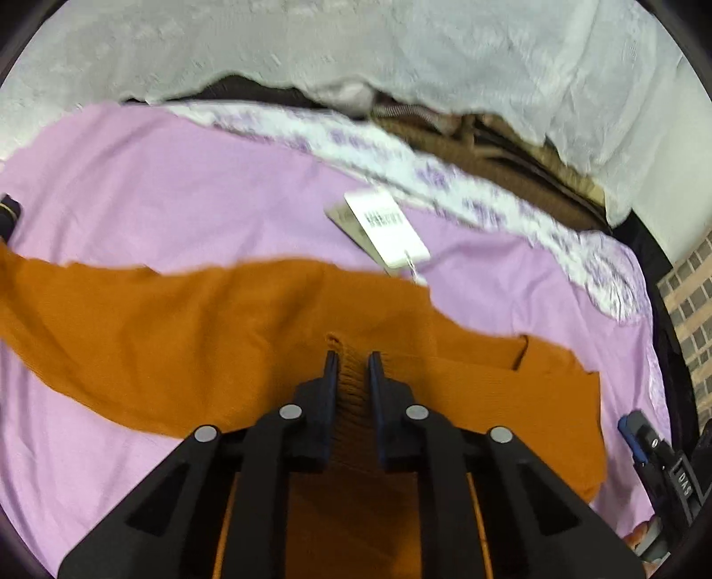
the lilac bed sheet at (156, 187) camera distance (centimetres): 20.0
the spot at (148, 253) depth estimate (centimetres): 16.6
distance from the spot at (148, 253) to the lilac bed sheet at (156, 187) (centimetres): 8.6
